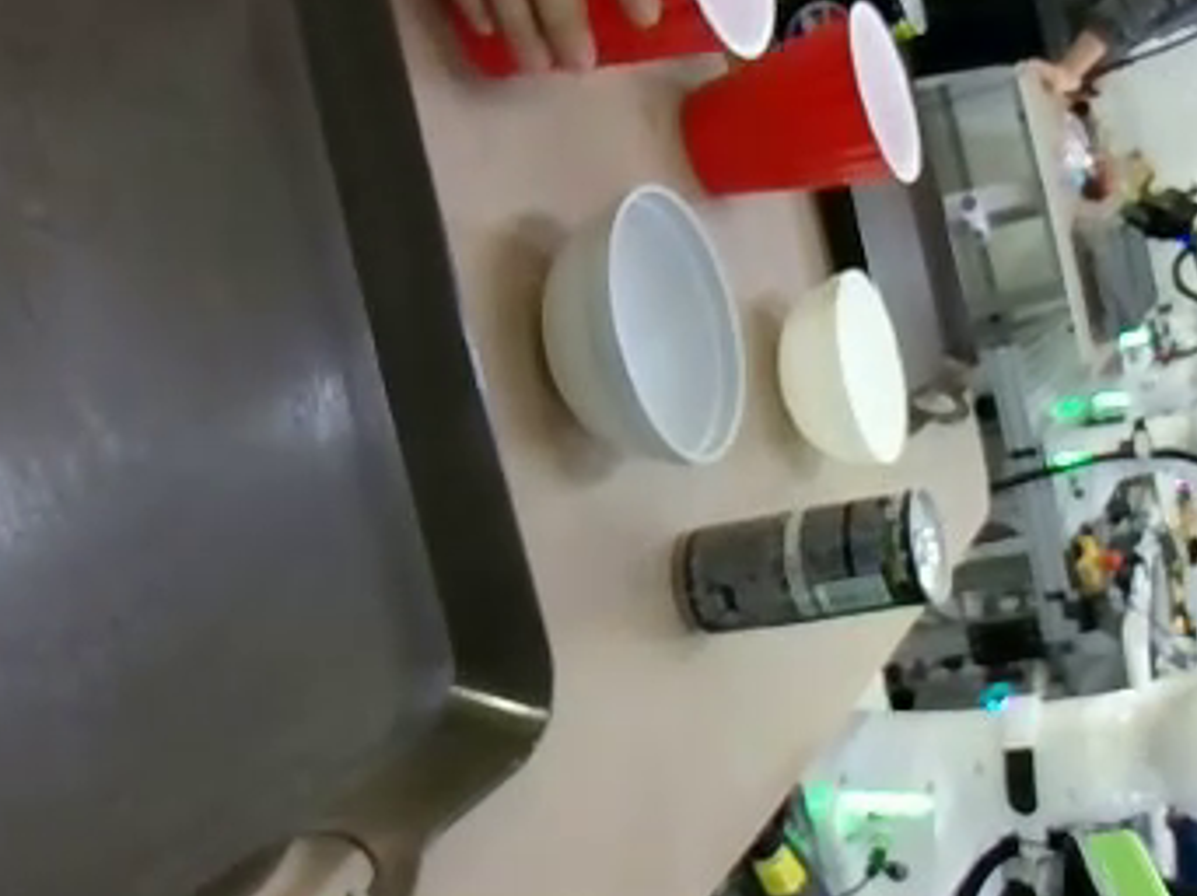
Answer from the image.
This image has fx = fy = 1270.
**Question:** how long the red cup at x=817, y=117 is?
1: 652 mm
2: 205 mm
3: 115 mm
4: 365 mm
**Answer:** 3: 115 mm

**Question:** What does the red cup at x=817, y=117 measure across?
1: 72 mm
2: 137 mm
**Answer:** 1: 72 mm

**Question:** Compute the norm of the vector from the bowl at x=607, y=355 to the tray at x=36, y=519.
1: 222 mm
2: 53 mm
3: 85 mm
4: 137 mm
**Answer:** 1: 222 mm

**Question:** Which has the larger depth value, the tray or the bowl at x=607, y=355?
1: the tray
2: the bowl
**Answer:** 2: the bowl

